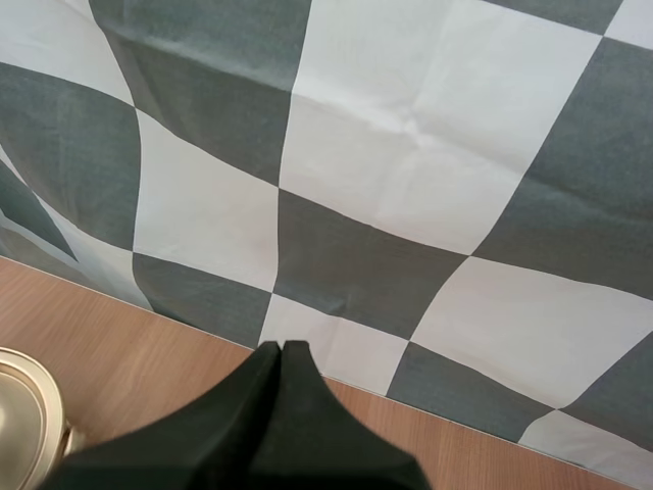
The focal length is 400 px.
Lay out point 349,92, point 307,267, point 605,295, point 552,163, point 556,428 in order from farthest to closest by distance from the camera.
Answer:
point 556,428 → point 307,267 → point 605,295 → point 349,92 → point 552,163

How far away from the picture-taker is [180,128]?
32.7 centimetres

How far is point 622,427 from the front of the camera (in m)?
0.369

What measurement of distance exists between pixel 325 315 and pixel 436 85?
0.266m

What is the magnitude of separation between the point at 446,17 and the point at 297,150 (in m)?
0.127

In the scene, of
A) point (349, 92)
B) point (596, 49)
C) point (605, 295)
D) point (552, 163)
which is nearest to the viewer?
point (596, 49)

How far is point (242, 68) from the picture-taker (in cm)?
26.8

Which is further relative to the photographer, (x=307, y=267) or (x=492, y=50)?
(x=307, y=267)

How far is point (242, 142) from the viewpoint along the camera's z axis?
0.305m

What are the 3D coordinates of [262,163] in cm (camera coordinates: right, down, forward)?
(-5.2, -6.7, 31.0)

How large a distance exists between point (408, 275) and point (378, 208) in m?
0.081

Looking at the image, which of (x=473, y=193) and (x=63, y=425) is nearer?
(x=473, y=193)

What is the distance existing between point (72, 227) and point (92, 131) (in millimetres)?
142

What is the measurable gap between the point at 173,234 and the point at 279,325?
15.0 centimetres

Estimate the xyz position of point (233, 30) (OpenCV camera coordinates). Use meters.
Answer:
(-0.062, -0.143, 0.256)

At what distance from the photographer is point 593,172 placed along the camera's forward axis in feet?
0.739

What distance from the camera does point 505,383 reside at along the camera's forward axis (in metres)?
0.398

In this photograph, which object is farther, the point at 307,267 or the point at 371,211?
the point at 307,267

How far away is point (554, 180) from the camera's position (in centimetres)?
23.6

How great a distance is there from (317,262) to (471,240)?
0.480 ft

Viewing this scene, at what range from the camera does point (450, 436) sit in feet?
1.424

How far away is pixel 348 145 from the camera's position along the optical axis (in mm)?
273

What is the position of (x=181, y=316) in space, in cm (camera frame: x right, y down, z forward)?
(-17.5, 8.0, 46.6)
